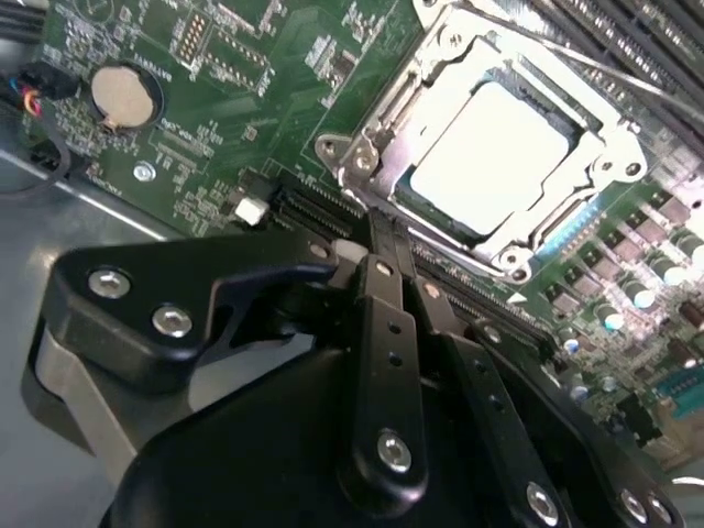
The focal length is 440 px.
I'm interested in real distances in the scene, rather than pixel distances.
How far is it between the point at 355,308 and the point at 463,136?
77mm

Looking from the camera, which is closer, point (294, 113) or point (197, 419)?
point (197, 419)

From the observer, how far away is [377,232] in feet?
0.471

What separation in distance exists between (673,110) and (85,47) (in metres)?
0.194

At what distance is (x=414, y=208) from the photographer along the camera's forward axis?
0.537 ft

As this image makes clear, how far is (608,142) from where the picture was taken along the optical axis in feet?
0.486

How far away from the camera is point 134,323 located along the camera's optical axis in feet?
0.218

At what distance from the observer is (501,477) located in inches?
2.59

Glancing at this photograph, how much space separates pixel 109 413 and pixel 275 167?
11.2 centimetres

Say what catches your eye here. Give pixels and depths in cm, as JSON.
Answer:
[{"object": "silvery cpu cover", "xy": [381, 122], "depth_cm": 14.4}, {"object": "coin battery", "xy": [124, 94], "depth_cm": 14.2}, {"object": "thin metal lever rod", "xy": [616, 72], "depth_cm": 13.7}]

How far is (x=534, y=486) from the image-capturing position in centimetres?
6.7

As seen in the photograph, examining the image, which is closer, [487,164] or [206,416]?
[206,416]

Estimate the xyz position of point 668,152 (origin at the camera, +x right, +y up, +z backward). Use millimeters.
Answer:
(112, 38, -151)

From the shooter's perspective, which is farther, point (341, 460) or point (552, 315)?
point (552, 315)

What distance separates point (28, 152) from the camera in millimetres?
156

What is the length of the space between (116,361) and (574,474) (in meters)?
0.088

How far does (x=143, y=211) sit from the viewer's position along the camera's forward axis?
17.1 centimetres

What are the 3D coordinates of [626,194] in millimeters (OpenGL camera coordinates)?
(102, 25, -160)
